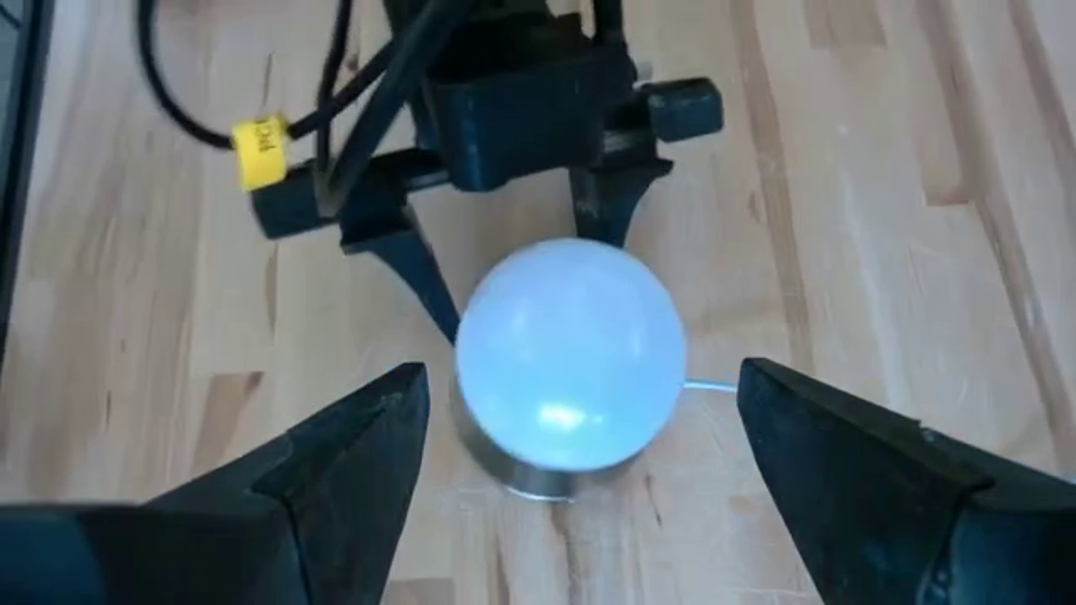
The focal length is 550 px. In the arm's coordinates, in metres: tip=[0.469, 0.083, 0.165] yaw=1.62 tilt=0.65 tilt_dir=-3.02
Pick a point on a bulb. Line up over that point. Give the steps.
Bulb: at (570, 352)
Where the gripper would land: (590, 407)
Gap right in the picture ≈ -0.004 m
Gap up in the picture ≈ 0.012 m
Picture right, in the arm's axes = (cos(yaw), sin(yaw)) = (cos(1.62), sin(1.62)) = (-0.049, 0.999)
Picture up, in the arm's axes = (-sin(yaw), cos(yaw)) = (-0.999, -0.049)
Move = gap right * picture right + gap up * picture up = -0.004 * (-0.049, 0.999) + 0.012 * (-0.999, -0.049) = (-0.012, -0.005) m
Goal = tip + move = (0.469, 0.083) + (-0.012, -0.005) = (0.457, 0.078) m
Distance to move = sqrt((-0.012)^2 + (-0.005)^2) = 0.013 m
Lined up before moving (within 0.02 m)? 0.013 < 0.02, so yes
